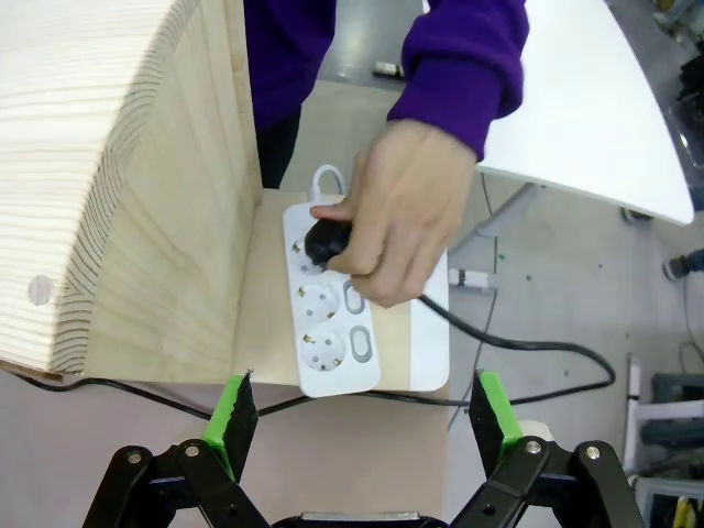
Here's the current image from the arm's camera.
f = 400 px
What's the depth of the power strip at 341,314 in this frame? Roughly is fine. 13 in.
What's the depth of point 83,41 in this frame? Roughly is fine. 4 in.
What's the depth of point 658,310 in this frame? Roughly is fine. 61 in.
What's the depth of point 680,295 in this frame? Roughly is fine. 63 in.
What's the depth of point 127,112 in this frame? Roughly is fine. 4 in.
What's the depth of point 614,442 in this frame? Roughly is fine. 52 in.
